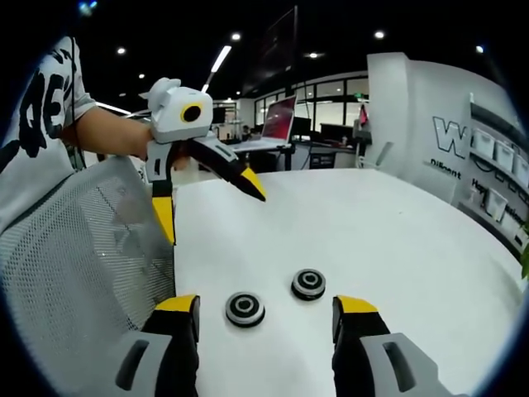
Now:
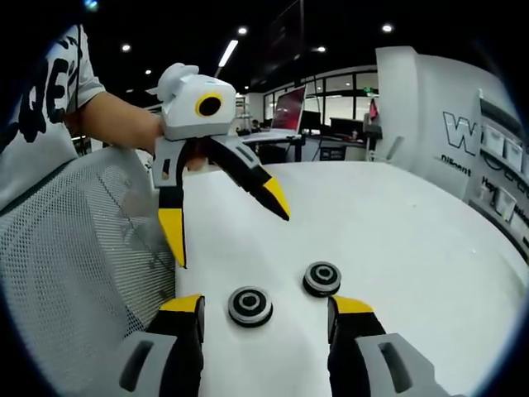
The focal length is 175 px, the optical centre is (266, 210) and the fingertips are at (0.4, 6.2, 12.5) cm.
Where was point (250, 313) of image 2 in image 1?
[245, 315]
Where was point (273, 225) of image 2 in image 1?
[263, 230]
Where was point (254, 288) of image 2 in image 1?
[249, 293]
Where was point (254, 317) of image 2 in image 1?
[248, 318]
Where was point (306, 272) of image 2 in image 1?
[294, 278]
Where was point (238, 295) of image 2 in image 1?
[234, 299]
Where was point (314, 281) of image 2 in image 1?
[301, 286]
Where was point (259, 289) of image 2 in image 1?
[252, 294]
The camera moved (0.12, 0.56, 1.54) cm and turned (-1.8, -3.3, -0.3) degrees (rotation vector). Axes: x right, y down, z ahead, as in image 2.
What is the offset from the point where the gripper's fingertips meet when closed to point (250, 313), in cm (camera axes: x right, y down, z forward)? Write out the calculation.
In image 1: (245, 315)
Lens distortion: too large to triangulate
Estimated depth ≈ 13.8 cm
Right of the camera ≈ -1.5 cm
Down from the camera ≈ 9.3 cm
From the fingertips = (right, down, depth) − fingertips = (-1.5, 9.3, 13.8) − (0.4, 6.2, 12.5) = (-1.9, 3.1, 1.3) cm
Between the fingers? no
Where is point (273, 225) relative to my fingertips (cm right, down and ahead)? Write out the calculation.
In image 1: (263, 230)
Lens distortion: small
With the camera's turn undone = (263, 230) rotated by (1.8, 3.3, 0.3) degrees = (273, 224)
Shift in y = 224 − 225 = -1 px, too small to triangulate
Estimated depth ≈ 29.9 cm
Right of the camera = (x − centre x) × depth / focal length = (273 − 266) × 29.9 / 175 = 1.2 cm
Down from the camera = (y − centre y) × depth / focal length = (225 − 210) × 29.9 / 175 = 2.6 cm
From the fingertips = (right, down, depth) − fingertips = (1.2, 2.6, 29.9) − (0.4, 6.2, 12.5) = (0.8, -3.6, 17.4) cm
Between the fingers? no
